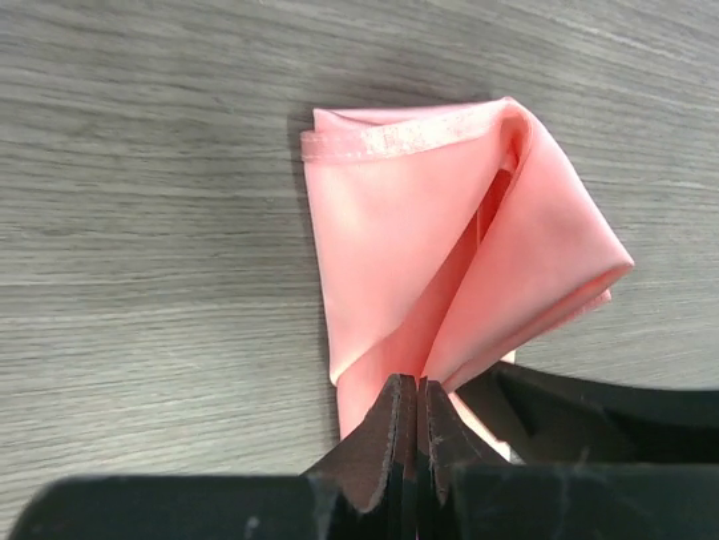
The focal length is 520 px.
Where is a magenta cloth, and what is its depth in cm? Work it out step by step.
Location: (465, 240)
Edge pixels: (454, 105), (487, 367)
Span in the image = √((487 − 454)² + (367 − 105)²) = 264 px
Physical span ≈ 8.3 cm
Depth = focal length × physical span ÷ span in the image = 520 × 8.3 ÷ 264 = 16.3 cm
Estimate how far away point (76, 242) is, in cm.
13.7
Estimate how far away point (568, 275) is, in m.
0.154
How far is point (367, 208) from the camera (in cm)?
16.4
